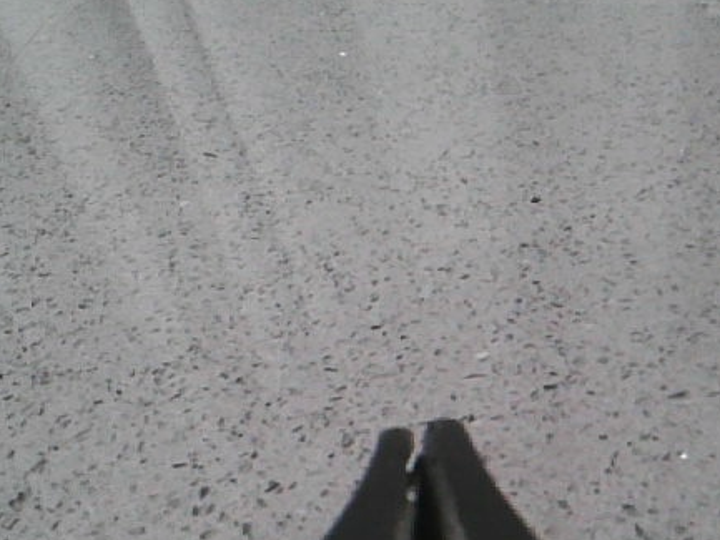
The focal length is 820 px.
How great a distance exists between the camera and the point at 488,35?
0.37 m

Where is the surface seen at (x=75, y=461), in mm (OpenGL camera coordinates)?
(-65, -44, -194)

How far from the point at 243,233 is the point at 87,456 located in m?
0.09

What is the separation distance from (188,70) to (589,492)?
0.29m

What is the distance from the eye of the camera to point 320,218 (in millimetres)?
263

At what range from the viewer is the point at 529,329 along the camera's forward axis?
20.5 cm

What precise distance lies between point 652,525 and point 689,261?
0.09m

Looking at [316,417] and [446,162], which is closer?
[316,417]

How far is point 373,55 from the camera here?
0.37 metres

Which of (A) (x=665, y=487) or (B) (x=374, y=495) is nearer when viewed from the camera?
(B) (x=374, y=495)

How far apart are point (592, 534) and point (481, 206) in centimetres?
12.2

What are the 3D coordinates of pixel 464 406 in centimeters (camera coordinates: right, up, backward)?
(2.4, -3.1, -18.8)

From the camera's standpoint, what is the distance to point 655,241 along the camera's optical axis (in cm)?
22.7

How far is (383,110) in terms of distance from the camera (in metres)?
0.32

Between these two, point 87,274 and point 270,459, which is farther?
point 87,274

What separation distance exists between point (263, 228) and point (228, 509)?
10.9cm

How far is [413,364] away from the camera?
202 millimetres

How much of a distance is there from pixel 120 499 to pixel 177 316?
0.06 m

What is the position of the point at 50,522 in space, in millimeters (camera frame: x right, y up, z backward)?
(-65, -54, -181)

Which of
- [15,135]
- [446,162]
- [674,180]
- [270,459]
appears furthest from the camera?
[15,135]

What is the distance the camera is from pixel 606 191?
251mm

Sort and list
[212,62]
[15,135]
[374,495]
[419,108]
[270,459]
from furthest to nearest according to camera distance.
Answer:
[212,62], [15,135], [419,108], [270,459], [374,495]

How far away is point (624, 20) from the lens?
362 mm
